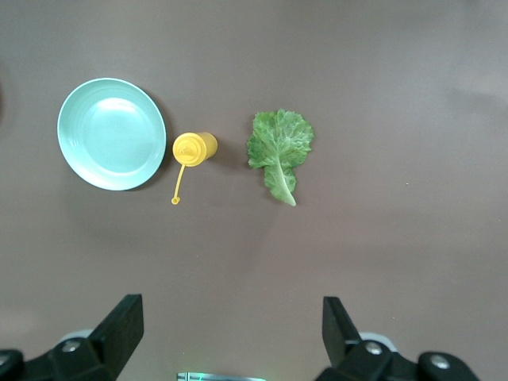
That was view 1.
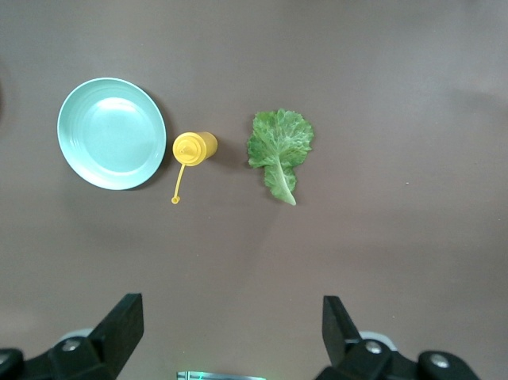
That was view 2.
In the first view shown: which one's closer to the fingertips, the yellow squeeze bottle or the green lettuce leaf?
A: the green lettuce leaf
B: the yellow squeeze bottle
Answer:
B
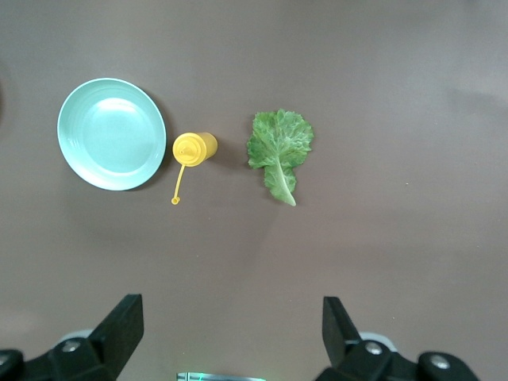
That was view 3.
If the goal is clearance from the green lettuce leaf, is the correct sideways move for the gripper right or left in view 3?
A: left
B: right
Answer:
A
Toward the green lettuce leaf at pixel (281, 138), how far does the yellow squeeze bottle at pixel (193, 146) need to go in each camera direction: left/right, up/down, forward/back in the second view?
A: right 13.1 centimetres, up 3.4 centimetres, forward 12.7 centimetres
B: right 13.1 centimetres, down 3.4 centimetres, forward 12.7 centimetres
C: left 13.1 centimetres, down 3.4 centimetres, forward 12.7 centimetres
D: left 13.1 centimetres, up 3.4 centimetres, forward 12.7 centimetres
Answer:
A
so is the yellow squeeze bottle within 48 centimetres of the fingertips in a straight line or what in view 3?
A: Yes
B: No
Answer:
A
